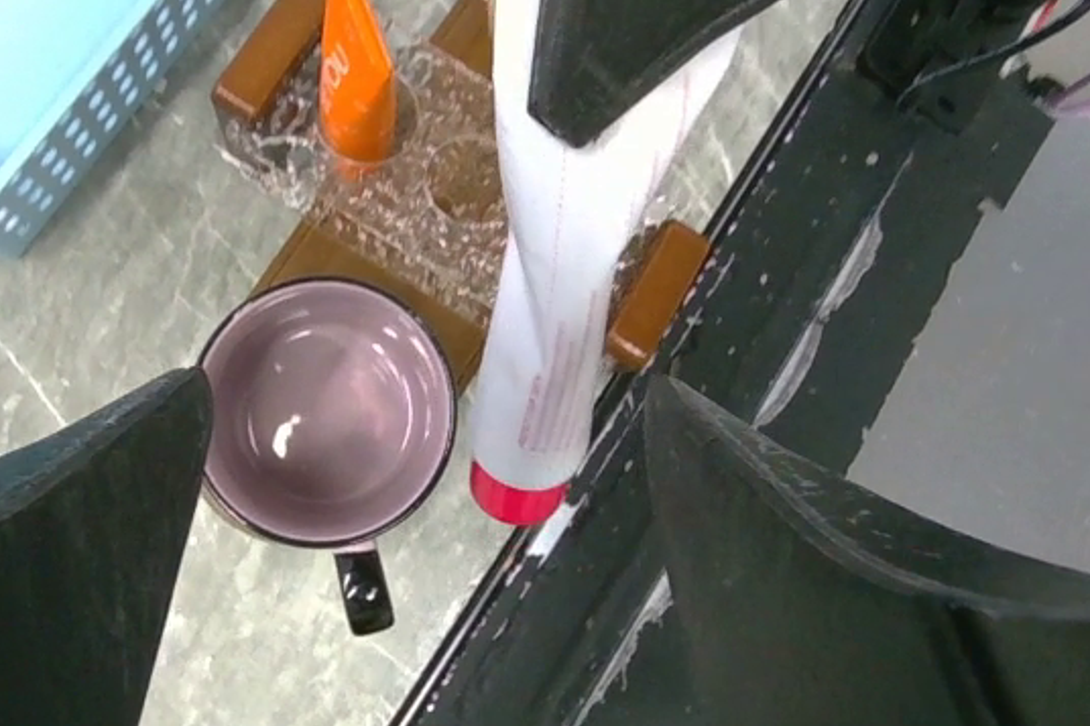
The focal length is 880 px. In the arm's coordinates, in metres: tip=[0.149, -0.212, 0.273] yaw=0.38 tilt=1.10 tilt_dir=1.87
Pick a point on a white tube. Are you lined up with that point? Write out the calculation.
White tube: pixel (558, 265)
Going straight down, the gripper lands at: (354, 439)
Offset right in the picture ~ 0.027 m
Offset up in the picture ~ 0.026 m
Picture right, in the arm's axes = (cos(yaw), sin(yaw)) = (cos(0.38), sin(0.38)) = (0.929, 0.371)
Picture up, in the arm's axes = (-sin(yaw), cos(yaw)) = (-0.371, 0.929)
Move = offset right * picture right + offset up * picture up = 0.027 * (0.929, 0.371) + 0.026 * (-0.371, 0.929) = (0.015, 0.034) m
Goal = tip + move = (0.149, -0.212) + (0.015, 0.034) = (0.164, -0.178) m
Distance to move = sqrt(0.015**2 + 0.034**2) = 0.037 m
Lined up (within 0.02 m)? 0.037 >= 0.02, so no
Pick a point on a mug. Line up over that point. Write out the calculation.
Mug: pixel (324, 409)
Going straight down, the gripper lands at: (354, 439)
Offset right in the picture ~ -0.014 m
Offset up in the picture ~ 0.012 m
Picture right, in the arm's axes = (cos(yaw), sin(yaw)) = (cos(0.38), sin(0.38)) = (0.929, 0.371)
Picture up, in the arm's axes = (-sin(yaw), cos(yaw)) = (-0.371, 0.929)
Move = offset right * picture right + offset up * picture up = -0.014 * (0.929, 0.371) + 0.012 * (-0.371, 0.929) = (-0.017, 0.006) m
Goal = tip + move = (0.149, -0.212) + (-0.017, 0.006) = (0.132, -0.206) m
Distance to move = sqrt((-0.017)**2 + 0.006**2) = 0.018 m
Lined up already (within 0.02 m)? 0.018 < 0.02, so yes
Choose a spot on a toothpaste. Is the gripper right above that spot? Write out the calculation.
Toothpaste: pixel (356, 49)
Going straight down, the gripper lands at: (354, 439)
Offset right in the picture ~ -0.011 m
Offset up in the picture ~ 0.111 m
Picture right, in the arm's axes = (cos(yaw), sin(yaw)) = (cos(0.38), sin(0.38)) = (0.929, 0.371)
Picture up, in the arm's axes = (-sin(yaw), cos(yaw)) = (-0.371, 0.929)
Move = offset right * picture right + offset up * picture up = -0.011 * (0.929, 0.371) + 0.111 * (-0.371, 0.929) = (-0.051, 0.099) m
Goal = tip + move = (0.149, -0.212) + (-0.051, 0.099) = (0.098, -0.113) m
Distance to move = sqrt((-0.051)**2 + 0.099**2) = 0.111 m
Lined up (within 0.02 m)? 0.111 >= 0.02, so no
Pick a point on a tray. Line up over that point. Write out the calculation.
Tray: pixel (655, 295)
Going straight down, the gripper lands at: (354, 439)
Offset right in the picture ~ 0.108 m
Offset up in the picture ~ 0.054 m
Picture right, in the arm's axes = (cos(yaw), sin(yaw)) = (cos(0.38), sin(0.38)) = (0.929, 0.371)
Picture up, in the arm's axes = (-sin(yaw), cos(yaw)) = (-0.371, 0.929)
Move = offset right * picture right + offset up * picture up = 0.108 * (0.929, 0.371) + 0.054 * (-0.371, 0.929) = (0.080, 0.090) m
Goal = tip + move = (0.149, -0.212) + (0.080, 0.090) = (0.229, -0.122) m
Distance to move = sqrt(0.080**2 + 0.090**2) = 0.120 m
Lined up already (within 0.02 m)? 0.120 >= 0.02, so no
